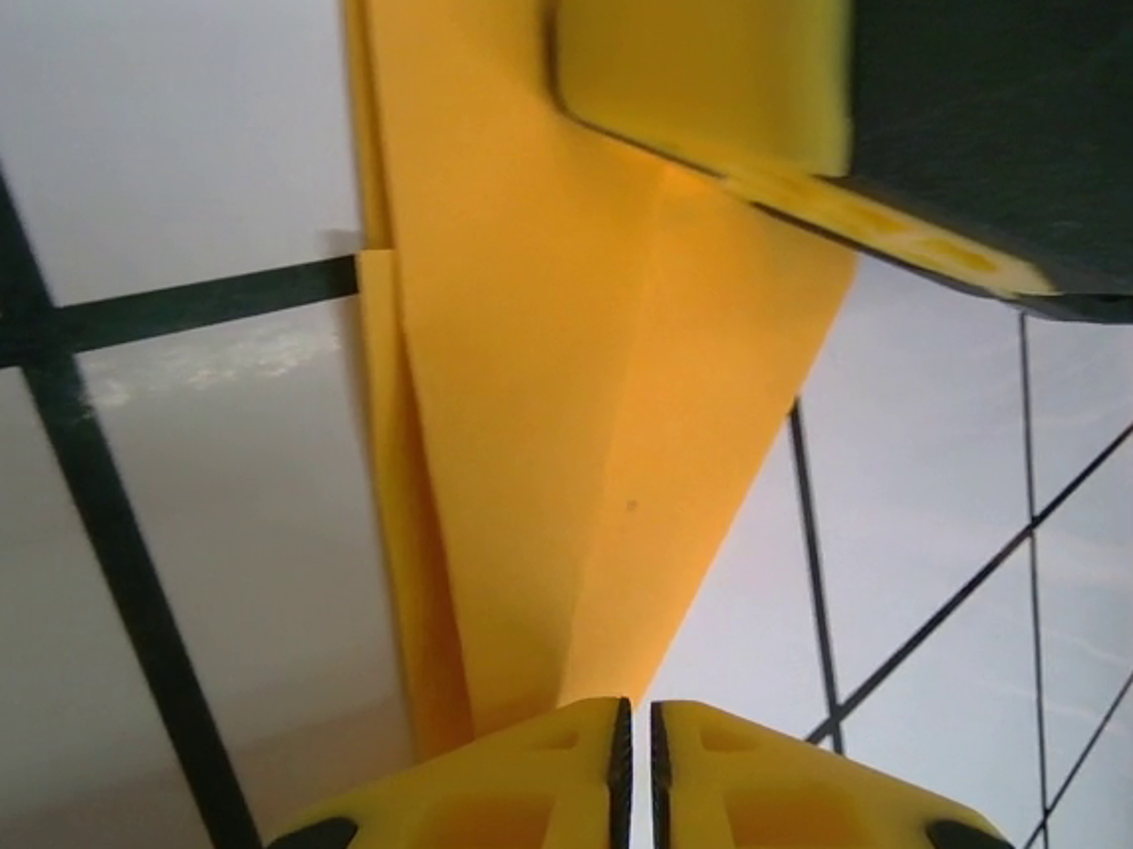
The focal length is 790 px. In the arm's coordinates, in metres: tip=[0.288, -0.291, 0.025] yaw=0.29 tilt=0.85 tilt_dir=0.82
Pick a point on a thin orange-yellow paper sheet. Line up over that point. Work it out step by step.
Thin orange-yellow paper sheet: at (598, 330)
Where the gripper would land: (558, 696)
Offset right in the image ≈ 0.006 m
Offset up in the image ≈ 0.048 m
Image right, in the arm's axes = (cos(yaw), sin(yaw)) = (cos(0.29), sin(0.29)) = (0.958, 0.286)
Image up, in the arm's axes = (-sin(yaw), cos(yaw)) = (-0.286, 0.958)
Move = offset right · image right + offset up · image up = 0.006 · (0.958, 0.286) + 0.048 · (-0.286, 0.958) = (-0.008, 0.048) m
Target = tip + move = (0.288, -0.291) + (-0.008, 0.048) = (0.280, -0.243) m
Length of the move = √((-0.008)² + 0.048²) = 0.049 m
Lined up already (within 0.02 m)? 0.049 ≥ 0.02, so no
